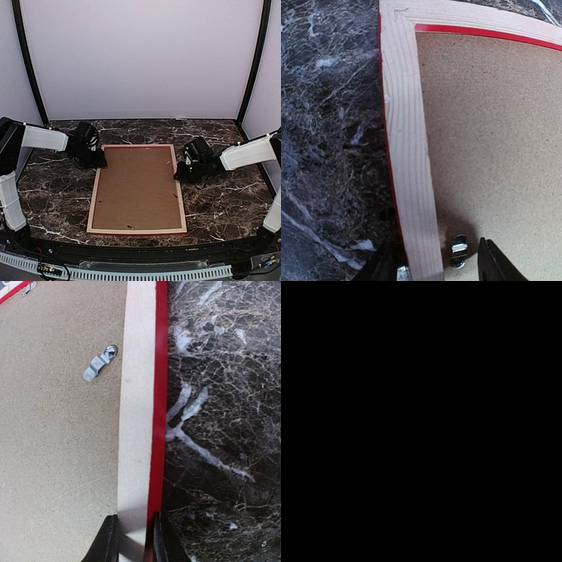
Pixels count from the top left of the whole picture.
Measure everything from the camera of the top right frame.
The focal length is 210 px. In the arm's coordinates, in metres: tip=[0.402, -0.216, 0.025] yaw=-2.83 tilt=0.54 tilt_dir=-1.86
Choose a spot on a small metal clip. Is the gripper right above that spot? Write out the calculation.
Small metal clip: at (458, 248)
Where the gripper would land: (437, 250)
Gap right in the picture ≈ 0.011 m
Gap up in the picture ≈ 0.001 m
Picture right, in the arm's axes = (cos(yaw), sin(yaw)) = (cos(-2.83), sin(-2.83)) = (-0.952, -0.307)
Picture up, in the arm's axes = (-sin(yaw), cos(yaw)) = (0.307, -0.952)
Move = gap right * picture right + gap up * picture up = 0.011 * (-0.952, -0.307) + 0.001 * (0.307, -0.952) = (-0.010, -0.004) m
Goal = tip + move = (0.402, -0.216) + (-0.010, -0.004) = (0.392, -0.220) m
Distance to move = sqrt((-0.010)^2 + (-0.004)^2) = 0.011 m
Lined up (within 0.02 m)? 0.011 < 0.02, so yes
